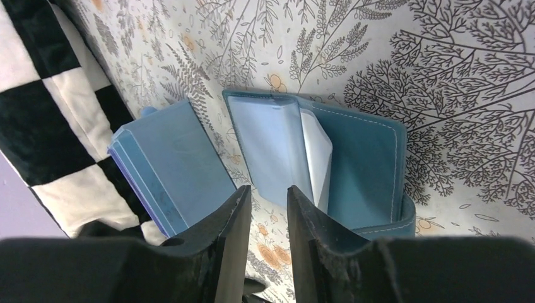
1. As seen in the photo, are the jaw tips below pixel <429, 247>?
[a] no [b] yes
a
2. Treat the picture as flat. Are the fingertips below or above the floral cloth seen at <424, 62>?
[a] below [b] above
a
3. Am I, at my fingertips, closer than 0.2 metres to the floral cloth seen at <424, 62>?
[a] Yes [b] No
a
